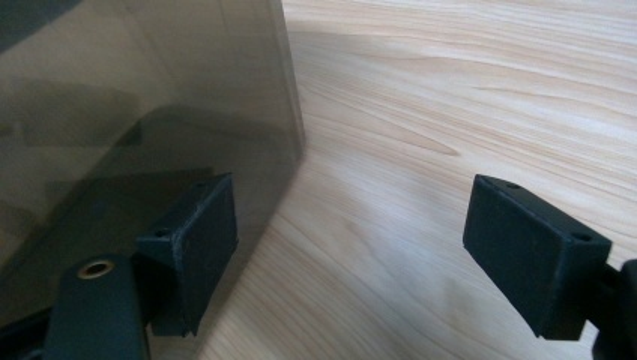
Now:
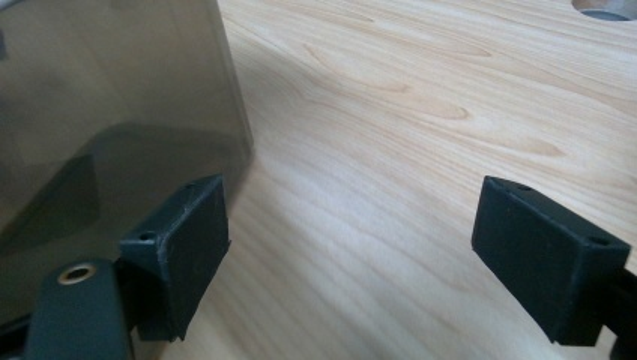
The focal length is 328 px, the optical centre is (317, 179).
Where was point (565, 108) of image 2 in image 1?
out of view
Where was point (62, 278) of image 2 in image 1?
on the gripper
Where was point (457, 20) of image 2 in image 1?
[617, 147]
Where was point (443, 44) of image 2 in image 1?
[623, 217]
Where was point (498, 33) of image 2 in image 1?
out of view
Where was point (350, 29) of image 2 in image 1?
[423, 177]
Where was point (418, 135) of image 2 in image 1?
out of view
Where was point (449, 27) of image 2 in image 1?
[613, 169]
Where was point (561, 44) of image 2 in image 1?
out of view
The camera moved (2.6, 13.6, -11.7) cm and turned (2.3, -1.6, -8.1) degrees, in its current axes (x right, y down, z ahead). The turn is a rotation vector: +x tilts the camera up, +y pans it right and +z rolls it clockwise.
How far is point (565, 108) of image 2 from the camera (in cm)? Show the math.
Match in image 1: out of view, so can't triangulate
Depth: about 18.5 cm
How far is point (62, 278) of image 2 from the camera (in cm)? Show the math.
Match in image 1: it moves with the camera, so can't triangulate
Depth: about 6.0 cm
